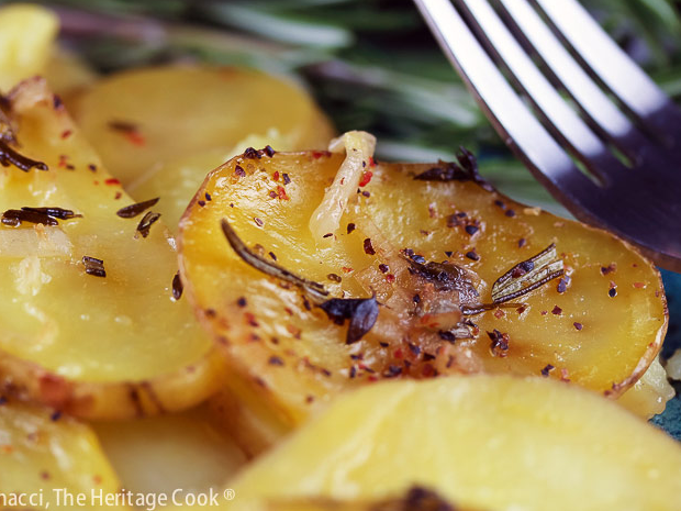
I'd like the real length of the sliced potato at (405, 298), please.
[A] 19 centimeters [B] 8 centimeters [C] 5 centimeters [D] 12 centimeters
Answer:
C
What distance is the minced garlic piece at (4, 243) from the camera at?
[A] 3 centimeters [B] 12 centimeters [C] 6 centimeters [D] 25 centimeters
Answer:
B
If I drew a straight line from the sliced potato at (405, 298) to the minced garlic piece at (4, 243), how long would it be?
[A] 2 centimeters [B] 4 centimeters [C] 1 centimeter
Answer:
B
